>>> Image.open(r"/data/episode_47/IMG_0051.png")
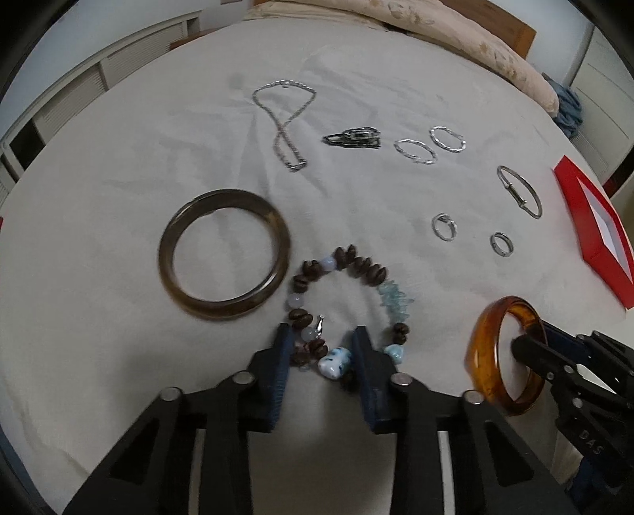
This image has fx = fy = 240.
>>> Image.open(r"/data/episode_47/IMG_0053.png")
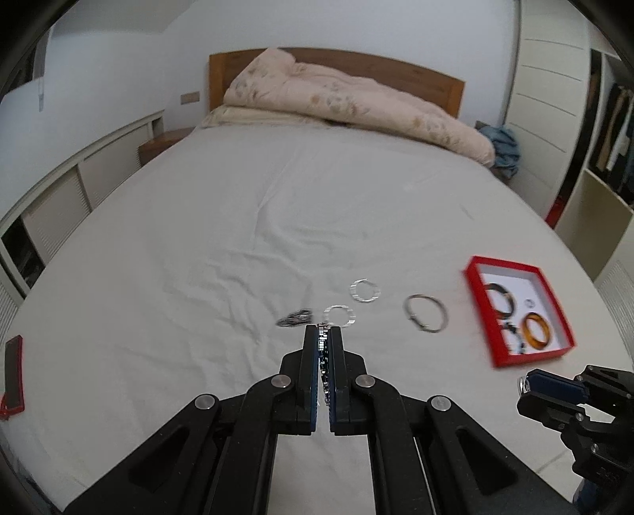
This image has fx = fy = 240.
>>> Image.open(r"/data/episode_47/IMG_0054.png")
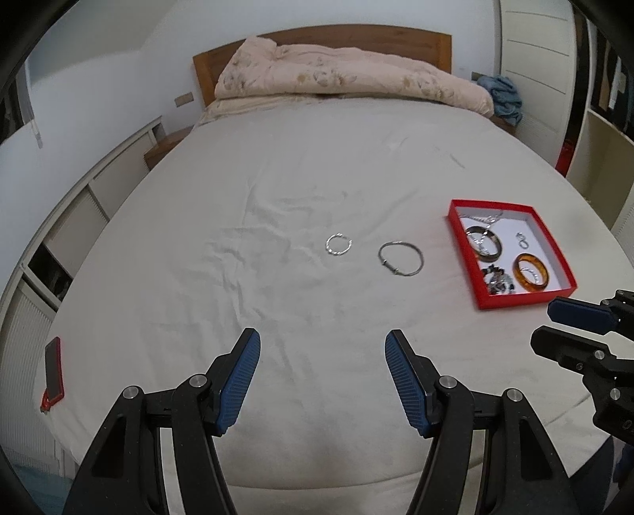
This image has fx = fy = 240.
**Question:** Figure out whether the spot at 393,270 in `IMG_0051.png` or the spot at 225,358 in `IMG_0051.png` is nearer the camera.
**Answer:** The spot at 225,358 in `IMG_0051.png`.

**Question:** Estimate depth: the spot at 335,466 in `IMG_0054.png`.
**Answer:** ~0.184 metres.

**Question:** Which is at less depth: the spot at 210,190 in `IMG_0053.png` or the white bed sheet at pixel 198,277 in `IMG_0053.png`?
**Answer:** The white bed sheet at pixel 198,277 in `IMG_0053.png`.

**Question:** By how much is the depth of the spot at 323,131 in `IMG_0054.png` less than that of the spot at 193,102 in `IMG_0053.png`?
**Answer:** 0.580 metres.

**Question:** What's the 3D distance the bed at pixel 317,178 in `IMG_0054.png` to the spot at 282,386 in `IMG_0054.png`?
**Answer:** ~0.427 metres.

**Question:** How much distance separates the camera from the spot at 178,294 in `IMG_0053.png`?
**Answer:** ~0.311 metres.

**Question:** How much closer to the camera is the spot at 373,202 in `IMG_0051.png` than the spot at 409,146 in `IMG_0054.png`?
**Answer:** 0.457 metres.

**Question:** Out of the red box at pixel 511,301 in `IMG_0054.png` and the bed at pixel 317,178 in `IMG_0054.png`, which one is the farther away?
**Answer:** The bed.

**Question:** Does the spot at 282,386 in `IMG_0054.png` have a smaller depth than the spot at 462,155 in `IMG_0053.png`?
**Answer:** Yes.

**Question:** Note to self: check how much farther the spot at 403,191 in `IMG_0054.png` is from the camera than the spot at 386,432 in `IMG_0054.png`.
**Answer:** ~0.255 metres.

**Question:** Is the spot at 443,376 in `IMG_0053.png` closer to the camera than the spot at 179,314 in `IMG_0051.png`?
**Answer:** No.

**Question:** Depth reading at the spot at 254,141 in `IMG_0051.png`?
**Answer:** ~0.174 metres.

